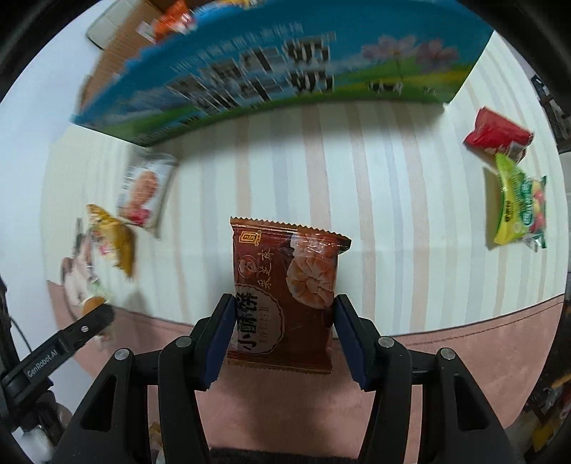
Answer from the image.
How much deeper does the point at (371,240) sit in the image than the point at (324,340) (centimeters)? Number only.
5.0
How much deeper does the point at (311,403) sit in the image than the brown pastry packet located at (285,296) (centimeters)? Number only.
6.7
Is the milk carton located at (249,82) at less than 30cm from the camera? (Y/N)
Y.
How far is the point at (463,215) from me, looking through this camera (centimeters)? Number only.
13.4
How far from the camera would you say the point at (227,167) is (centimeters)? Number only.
18.2
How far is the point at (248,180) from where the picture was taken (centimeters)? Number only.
17.8
